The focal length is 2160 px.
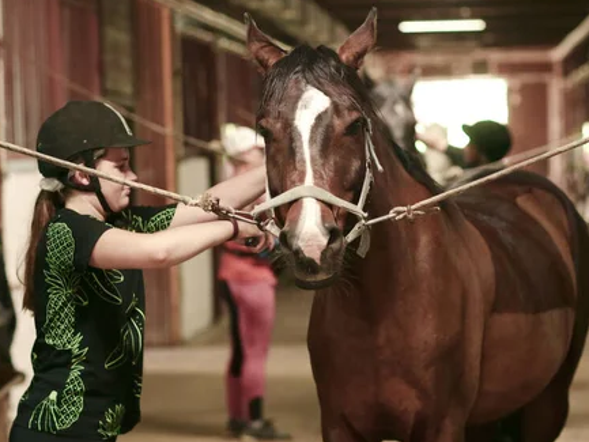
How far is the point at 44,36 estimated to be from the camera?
1313cm

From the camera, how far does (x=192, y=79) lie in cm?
2070

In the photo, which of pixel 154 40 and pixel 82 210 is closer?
pixel 82 210

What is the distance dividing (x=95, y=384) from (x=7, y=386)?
5004mm

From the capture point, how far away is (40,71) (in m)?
12.8

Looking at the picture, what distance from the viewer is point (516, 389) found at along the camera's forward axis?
267 inches

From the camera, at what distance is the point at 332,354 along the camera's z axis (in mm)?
5803

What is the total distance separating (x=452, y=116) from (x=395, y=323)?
48274mm

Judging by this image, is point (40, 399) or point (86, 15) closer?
point (40, 399)

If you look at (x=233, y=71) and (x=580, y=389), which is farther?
(x=233, y=71)

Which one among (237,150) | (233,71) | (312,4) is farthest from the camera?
(312,4)

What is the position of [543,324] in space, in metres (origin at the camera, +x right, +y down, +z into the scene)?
(0.81, 0.34, 6.99)

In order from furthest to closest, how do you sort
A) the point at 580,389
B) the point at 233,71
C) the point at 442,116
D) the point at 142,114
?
the point at 442,116 → the point at 233,71 → the point at 142,114 → the point at 580,389

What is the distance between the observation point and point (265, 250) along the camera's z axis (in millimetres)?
6160

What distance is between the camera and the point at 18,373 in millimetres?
10075

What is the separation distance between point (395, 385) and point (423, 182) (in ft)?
2.25

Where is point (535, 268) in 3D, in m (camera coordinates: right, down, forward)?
(0.81, 0.16, 7.24)

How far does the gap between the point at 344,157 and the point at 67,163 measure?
0.69 metres

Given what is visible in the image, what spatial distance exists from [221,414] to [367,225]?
7748mm

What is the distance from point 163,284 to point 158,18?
2.19 m

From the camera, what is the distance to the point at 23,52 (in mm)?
12181

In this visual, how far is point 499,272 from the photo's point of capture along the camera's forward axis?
6.60 metres

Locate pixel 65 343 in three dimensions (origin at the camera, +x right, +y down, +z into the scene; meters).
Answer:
(-0.54, 0.29, 5.06)
